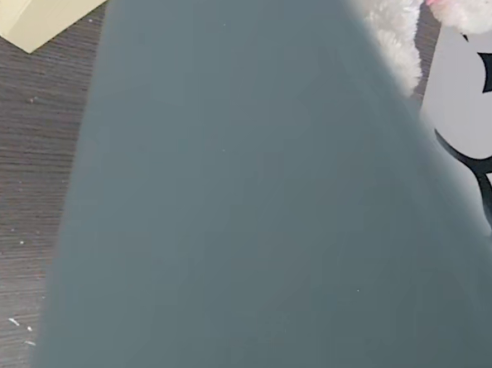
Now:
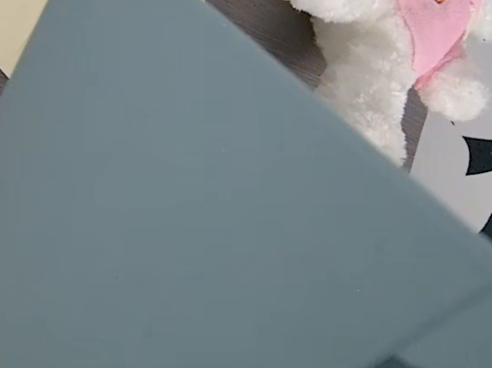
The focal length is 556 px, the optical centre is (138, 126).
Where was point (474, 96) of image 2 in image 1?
[490, 5]
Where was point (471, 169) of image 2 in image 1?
[488, 85]
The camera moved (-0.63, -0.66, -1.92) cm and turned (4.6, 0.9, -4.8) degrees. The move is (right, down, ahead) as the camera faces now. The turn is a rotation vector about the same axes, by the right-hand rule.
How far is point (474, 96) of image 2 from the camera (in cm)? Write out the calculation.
Same point in image 1: (490, 5)
Lens distortion: small, but non-square pixels can throw off triangulation
Depth by eye ≈ 45.6 cm
